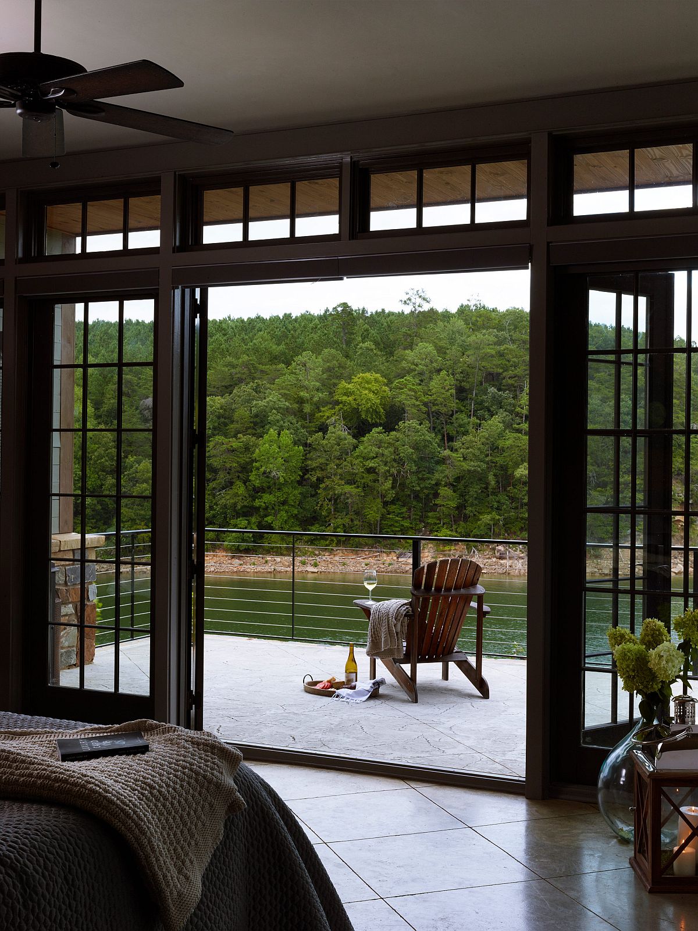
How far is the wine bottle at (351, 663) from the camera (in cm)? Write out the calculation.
Edge pixels: (351, 644), (350, 688)
Actual span: about 29.0 cm
Span in pixels = sqrt((351 - 350)^2 + (688 - 644)^2) = 44 px
Focal length: about 890 px
Distance from the camera = focal length * actual span / span in pixels = 890 * 29.0 / 44 = 586.6 cm
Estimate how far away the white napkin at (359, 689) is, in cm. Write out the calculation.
Edge pixels: (333, 696), (384, 684)
Actual span: about 33.5 cm
Span in pixels = sqrt((384 - 333)^2 + (696 - 684)^2) = 52 px
Distance from the camera = focal length * actual span / span in pixels = 890 * 33.5 / 52 = 573.4 cm
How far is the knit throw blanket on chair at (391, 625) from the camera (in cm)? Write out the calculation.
Edge pixels: (392, 599), (385, 658)
Actual span: about 36.4 cm
Span in pixels = sqrt((392 - 385)^2 + (658 - 599)^2) = 59 px
Distance from the camera = focal length * actual span / span in pixels = 890 * 36.4 / 59 = 549.1 cm
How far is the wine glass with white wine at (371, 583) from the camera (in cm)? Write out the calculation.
Edge pixels: (370, 568), (370, 602)
Actual span: about 23.5 cm
Span in pixels = 602 - 568 = 34 px
Distance from the camera = focal length * actual span / span in pixels = 890 * 23.5 / 34 = 615.1 cm
